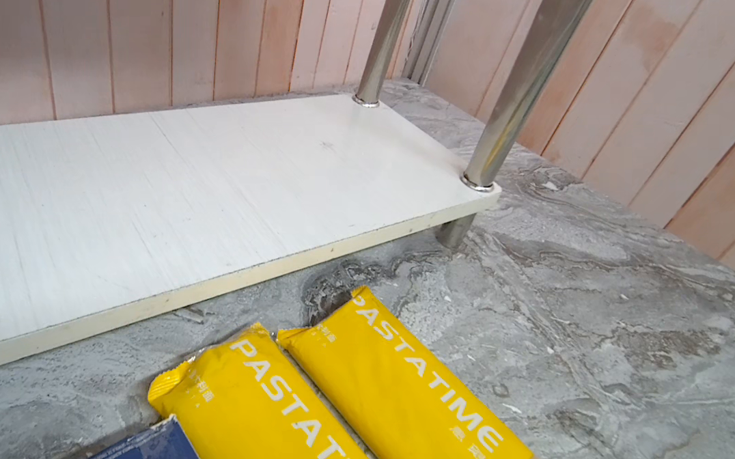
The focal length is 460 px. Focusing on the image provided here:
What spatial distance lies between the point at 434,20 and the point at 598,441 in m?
0.69

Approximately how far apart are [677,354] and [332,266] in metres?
0.31

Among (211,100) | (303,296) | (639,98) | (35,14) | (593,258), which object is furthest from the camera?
(639,98)

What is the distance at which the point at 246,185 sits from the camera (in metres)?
0.34

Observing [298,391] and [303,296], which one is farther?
[303,296]

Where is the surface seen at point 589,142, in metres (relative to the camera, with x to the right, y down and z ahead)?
(0.311, -0.118, 0.759)

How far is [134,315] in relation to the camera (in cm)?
23.1

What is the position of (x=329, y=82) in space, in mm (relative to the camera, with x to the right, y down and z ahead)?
(-71, -230, 781)

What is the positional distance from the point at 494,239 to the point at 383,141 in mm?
157

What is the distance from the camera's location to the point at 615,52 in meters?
0.71

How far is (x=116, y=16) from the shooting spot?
1.545ft

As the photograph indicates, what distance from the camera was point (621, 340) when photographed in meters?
0.45

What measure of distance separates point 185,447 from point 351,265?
0.23m

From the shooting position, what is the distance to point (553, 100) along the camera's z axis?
2.550 feet

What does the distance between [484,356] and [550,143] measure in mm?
504

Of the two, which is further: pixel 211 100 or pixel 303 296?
pixel 211 100

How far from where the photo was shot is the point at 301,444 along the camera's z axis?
0.792ft

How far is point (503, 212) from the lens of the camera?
57.5cm

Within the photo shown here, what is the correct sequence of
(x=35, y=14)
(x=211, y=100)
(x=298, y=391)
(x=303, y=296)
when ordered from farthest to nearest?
(x=211, y=100) → (x=35, y=14) → (x=303, y=296) → (x=298, y=391)

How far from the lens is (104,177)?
0.963ft

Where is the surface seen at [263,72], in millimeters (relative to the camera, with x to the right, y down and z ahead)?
(-158, -217, 664)

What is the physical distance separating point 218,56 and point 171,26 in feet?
0.26
